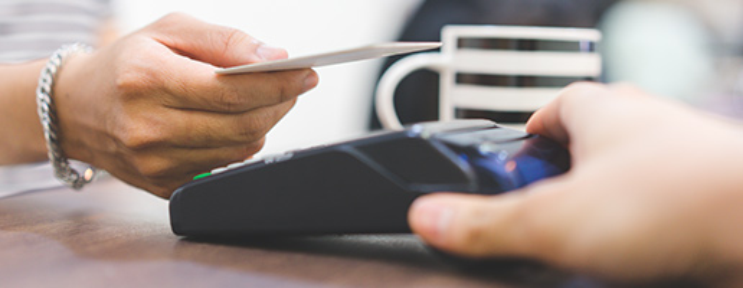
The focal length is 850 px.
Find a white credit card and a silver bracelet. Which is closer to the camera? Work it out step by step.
White credit card: pixel (336, 56), depth: about 30.2 cm
Silver bracelet: pixel (52, 118), depth: about 42.2 cm
Depths: 30.2 < 42.2
Closer: white credit card
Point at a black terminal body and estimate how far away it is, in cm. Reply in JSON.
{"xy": [363, 180], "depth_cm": 28.2}
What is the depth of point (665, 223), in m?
0.22
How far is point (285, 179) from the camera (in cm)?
29.9
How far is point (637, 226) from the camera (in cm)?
22.0
